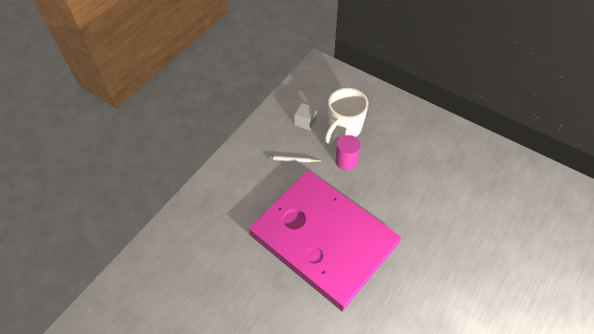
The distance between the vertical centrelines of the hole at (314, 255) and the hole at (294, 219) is 3.0 inches.
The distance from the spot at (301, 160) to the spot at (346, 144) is 3.8 inches.
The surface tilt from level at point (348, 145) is 0 deg.
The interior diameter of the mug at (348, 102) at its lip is 2.7 inches.
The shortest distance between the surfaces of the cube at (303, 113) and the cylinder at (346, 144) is 3.2 inches.
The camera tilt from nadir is 34 deg.
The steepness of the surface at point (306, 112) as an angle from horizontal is 1 deg.
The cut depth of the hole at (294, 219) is 0.4 inches.
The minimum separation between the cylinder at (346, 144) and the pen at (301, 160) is 1.1 inches.
